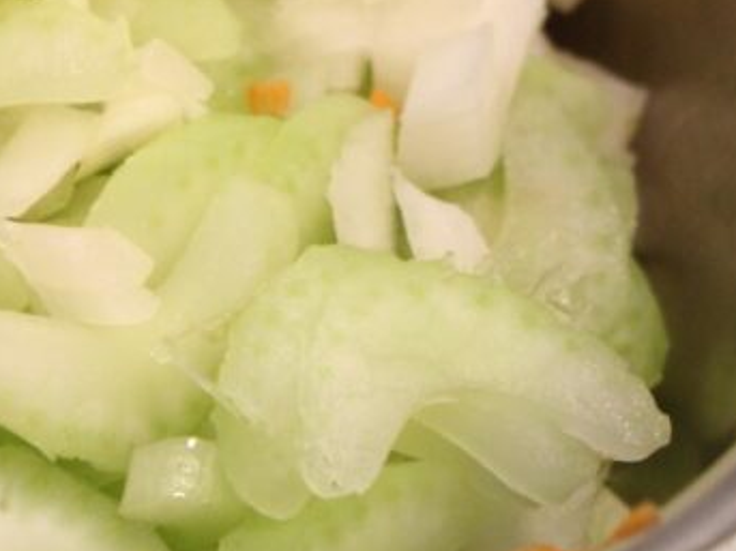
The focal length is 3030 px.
Judging by eye, the celery slice at x=413, y=361 is 26.4 centimetres from the camera.
The estimated length of the celery slice at x=413, y=361 is 3.7 centimetres.
The celery slice at x=413, y=361 is approximately 2.0 centimetres in width.
